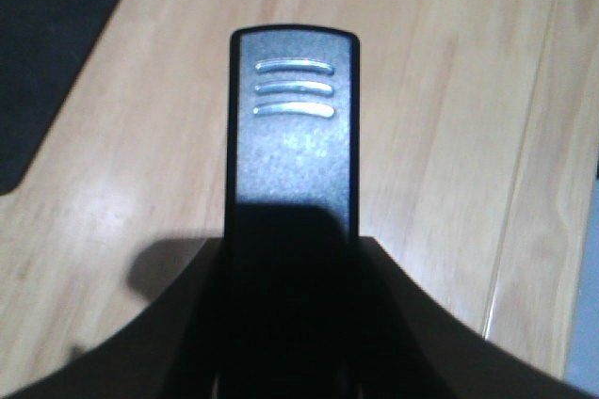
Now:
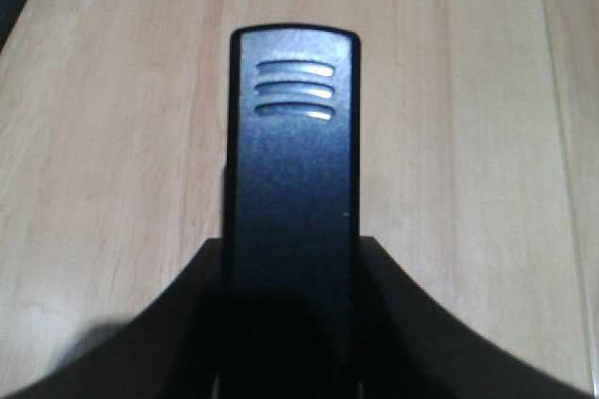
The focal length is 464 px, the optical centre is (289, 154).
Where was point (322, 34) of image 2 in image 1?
moved
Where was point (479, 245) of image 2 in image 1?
[423, 260]
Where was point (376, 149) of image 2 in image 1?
[362, 172]
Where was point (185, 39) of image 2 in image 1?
hidden
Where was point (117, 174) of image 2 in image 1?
[168, 159]
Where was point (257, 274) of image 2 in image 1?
moved
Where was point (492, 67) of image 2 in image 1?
[473, 118]
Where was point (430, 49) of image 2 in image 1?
[426, 95]
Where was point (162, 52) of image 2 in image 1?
[214, 65]
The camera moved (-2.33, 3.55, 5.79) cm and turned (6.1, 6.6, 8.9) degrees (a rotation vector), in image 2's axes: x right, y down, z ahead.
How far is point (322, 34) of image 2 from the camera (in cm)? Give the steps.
In image 1: it moved, so can't triangulate
Estimated depth ≈ 10.3 cm
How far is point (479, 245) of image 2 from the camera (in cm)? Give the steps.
In image 1: (423, 260)
Lens distortion: small
Corrected for the turn = (423, 260) rotated by (-6.1, -6.6, -8.9) degrees = (388, 291)
Shift in x = 388 - 479 = -91 px
Pixels from centre = 388 - 289 = 99 px
Depth = (focal length * move right - pixels from centre * move ahead) / shift = (464 * (-2.33) - 99 * 5.79) / (-91) = (-1081.12 - 573.21) / (-91) = -1654.33 / (-91) = 18.2 cm
